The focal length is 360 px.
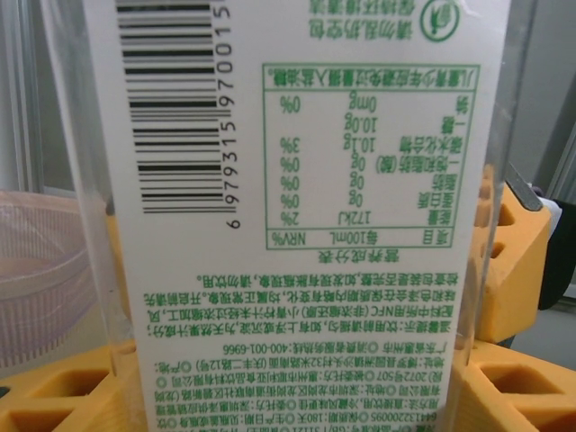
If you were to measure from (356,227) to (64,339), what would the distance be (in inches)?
17.80

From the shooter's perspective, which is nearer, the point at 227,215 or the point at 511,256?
the point at 227,215

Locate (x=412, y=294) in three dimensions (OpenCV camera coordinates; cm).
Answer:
(2.0, 1.2, 5.4)

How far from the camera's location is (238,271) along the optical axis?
0.053m

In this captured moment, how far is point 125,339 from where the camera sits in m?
0.058

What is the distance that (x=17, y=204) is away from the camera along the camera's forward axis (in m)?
0.520

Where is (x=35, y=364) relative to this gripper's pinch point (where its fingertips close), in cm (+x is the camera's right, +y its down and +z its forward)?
(-26.3, 12.1, 27.5)

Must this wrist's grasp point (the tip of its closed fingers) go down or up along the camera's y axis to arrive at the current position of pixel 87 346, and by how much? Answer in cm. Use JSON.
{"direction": "down", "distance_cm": 13.4}

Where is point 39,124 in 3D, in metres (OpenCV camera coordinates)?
(-0.533, -0.199, 0.763)

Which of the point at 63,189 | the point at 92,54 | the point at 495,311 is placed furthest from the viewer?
the point at 63,189

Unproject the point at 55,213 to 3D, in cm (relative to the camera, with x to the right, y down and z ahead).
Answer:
(-34.5, -0.4, 52.9)

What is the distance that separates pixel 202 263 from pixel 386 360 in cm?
3.4

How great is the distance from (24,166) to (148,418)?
0.897 meters

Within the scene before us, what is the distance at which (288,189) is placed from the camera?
0.050 metres

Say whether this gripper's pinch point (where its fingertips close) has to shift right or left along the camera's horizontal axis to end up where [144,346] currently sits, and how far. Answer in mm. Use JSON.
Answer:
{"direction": "left", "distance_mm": 25}

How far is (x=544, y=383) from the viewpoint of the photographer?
0.065 metres

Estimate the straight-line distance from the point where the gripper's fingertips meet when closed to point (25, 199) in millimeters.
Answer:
583

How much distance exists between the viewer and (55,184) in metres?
0.817

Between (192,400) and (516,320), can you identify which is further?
(516,320)

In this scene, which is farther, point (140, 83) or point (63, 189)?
point (63, 189)

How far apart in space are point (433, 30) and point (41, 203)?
61.5 cm

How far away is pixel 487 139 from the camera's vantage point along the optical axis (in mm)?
47

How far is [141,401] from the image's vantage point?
62mm

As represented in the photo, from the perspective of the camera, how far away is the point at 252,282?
54 millimetres

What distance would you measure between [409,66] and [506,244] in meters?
0.062

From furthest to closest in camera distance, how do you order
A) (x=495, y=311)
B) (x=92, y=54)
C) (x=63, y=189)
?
(x=63, y=189), (x=495, y=311), (x=92, y=54)

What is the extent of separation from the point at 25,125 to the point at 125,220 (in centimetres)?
87.8
